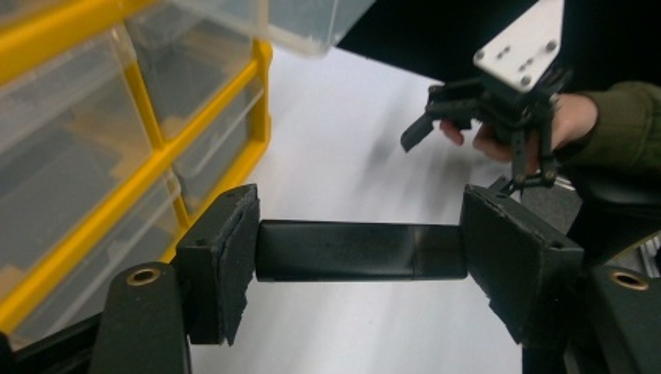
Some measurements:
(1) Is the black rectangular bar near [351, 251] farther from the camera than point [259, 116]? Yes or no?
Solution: No.
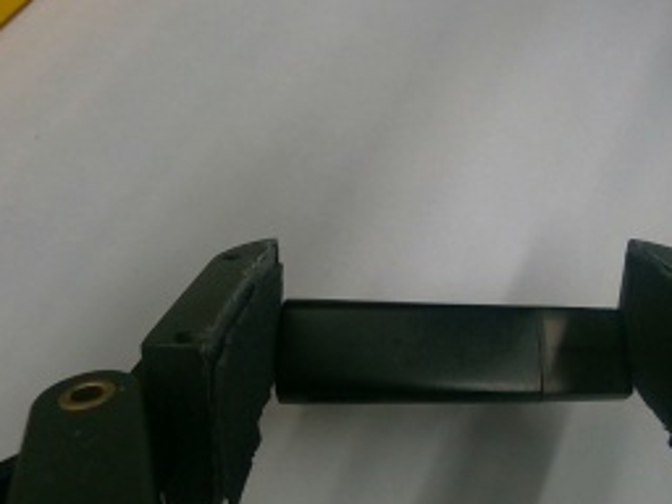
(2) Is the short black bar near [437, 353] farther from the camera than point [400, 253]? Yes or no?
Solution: No.
